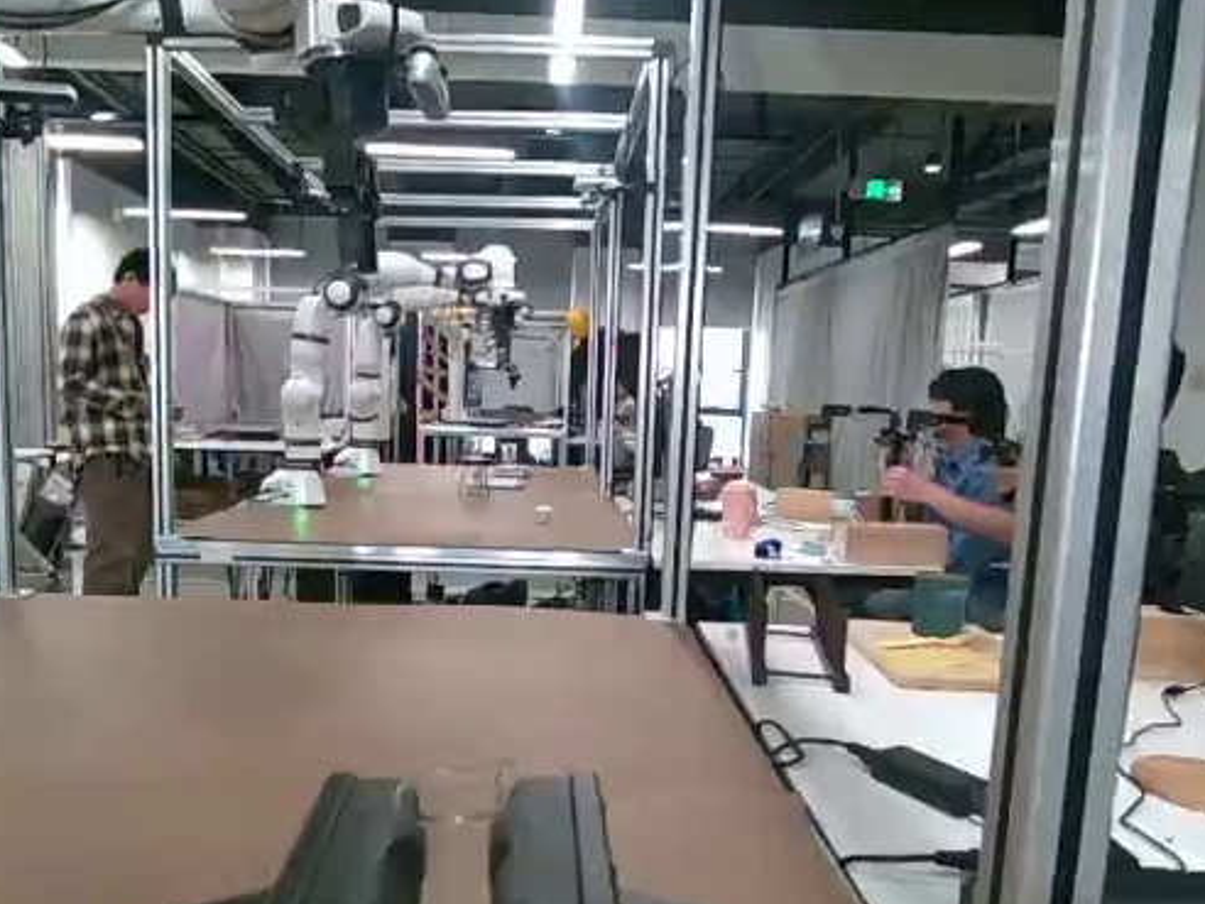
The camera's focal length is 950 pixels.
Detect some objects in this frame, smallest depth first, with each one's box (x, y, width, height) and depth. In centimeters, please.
- black power adapter: [847, 745, 140, 73]; 92.5 cm
- wooden cutting board: [847, 620, 155, 73]; 137.2 cm
- green cup: [911, 573, 59, 66]; 153.0 cm
- cardboard box: [838, 522, 110, 46]; 229.0 cm
- pink cup: [720, 480, 39, 59]; 276.0 cm
- cardboard box: [776, 488, 59, 36]; 290.7 cm
- green exit sign: [862, 176, 42, 27]; 602.0 cm

